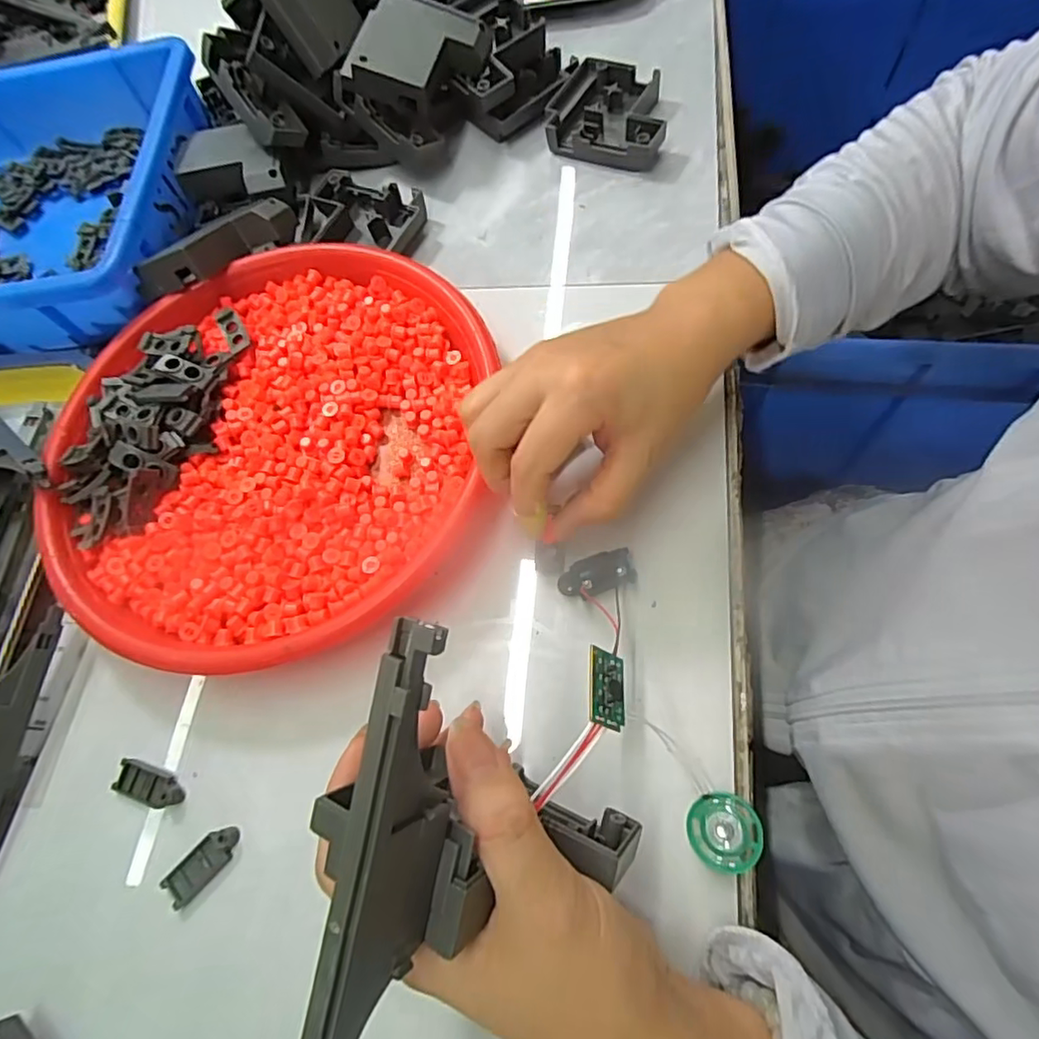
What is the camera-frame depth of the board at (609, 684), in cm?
21.5
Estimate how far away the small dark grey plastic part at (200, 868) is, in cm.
25.5
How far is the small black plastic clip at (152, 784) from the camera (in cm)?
27.2
